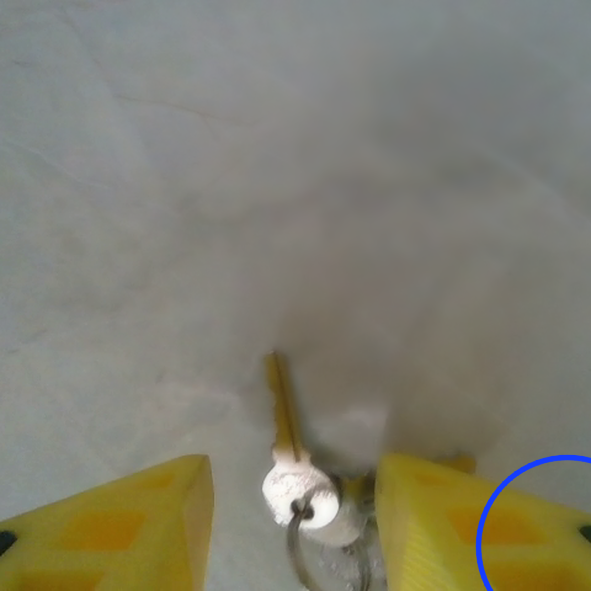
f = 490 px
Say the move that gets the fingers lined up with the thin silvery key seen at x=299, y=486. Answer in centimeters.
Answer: right: 0.2 cm, down: 0.8 cm
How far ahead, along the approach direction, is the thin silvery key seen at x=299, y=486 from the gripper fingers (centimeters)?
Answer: 0.6 cm
